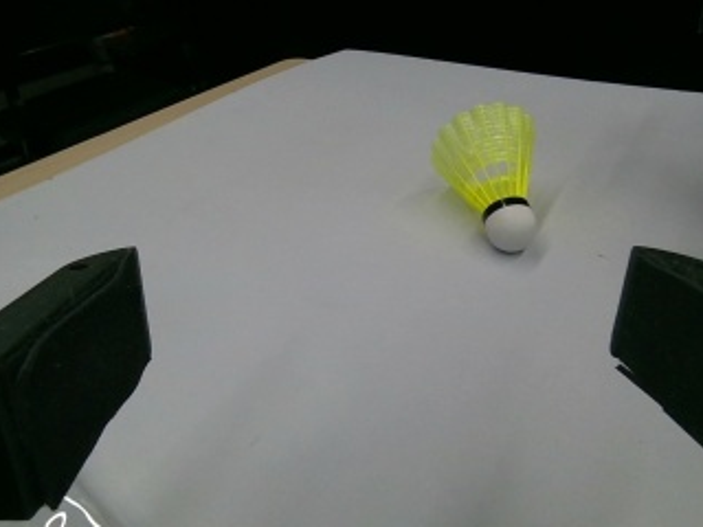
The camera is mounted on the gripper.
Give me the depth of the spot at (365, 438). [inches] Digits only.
7.2

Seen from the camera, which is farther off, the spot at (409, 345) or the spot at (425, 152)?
spot at (425, 152)

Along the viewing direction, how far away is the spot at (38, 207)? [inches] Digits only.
13.0

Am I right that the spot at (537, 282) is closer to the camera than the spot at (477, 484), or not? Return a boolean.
False

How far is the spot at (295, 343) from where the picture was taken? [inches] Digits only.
8.7

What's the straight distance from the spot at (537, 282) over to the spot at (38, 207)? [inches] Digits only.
13.0

